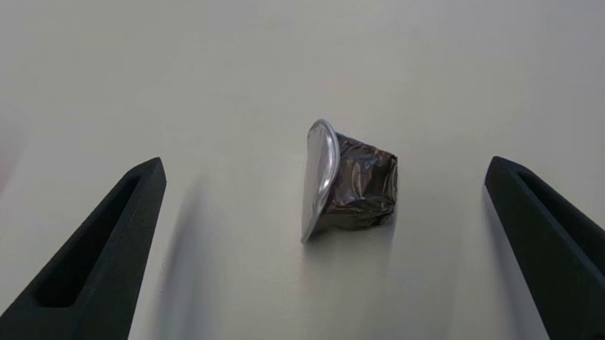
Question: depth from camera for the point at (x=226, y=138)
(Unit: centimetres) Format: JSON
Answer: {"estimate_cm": 15.5}

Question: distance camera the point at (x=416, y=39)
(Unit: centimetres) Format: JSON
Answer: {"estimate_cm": 16.2}

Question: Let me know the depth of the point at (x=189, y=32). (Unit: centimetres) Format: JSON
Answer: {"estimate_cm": 17.7}

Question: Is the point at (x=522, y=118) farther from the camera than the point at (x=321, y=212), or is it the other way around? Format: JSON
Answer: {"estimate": "point at (x=522, y=118)"}

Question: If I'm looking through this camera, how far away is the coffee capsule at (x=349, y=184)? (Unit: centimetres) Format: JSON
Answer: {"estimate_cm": 12.1}

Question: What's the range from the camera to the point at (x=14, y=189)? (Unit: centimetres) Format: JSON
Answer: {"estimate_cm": 15.8}

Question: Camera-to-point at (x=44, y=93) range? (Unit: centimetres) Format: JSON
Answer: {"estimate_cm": 17.4}

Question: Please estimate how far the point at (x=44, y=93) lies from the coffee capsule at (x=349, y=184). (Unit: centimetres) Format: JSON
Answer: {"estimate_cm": 13.5}

